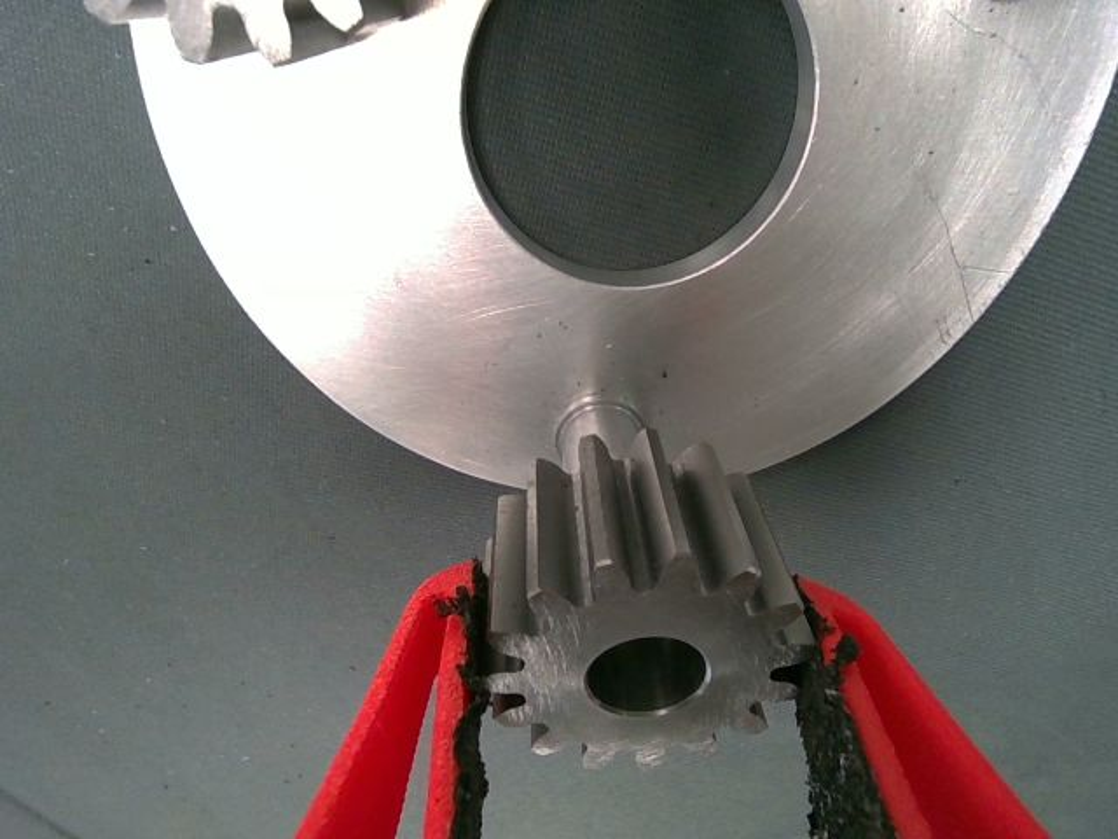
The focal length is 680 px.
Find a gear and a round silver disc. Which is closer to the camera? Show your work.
Gear: at (647, 610), depth: about 7.6 cm
Round silver disc: at (343, 217), depth: about 10.4 cm
Depths: 7.6 < 10.4
Closer to the camera: gear
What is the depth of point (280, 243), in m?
0.106
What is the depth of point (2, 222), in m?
0.106
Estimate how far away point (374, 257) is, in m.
0.108
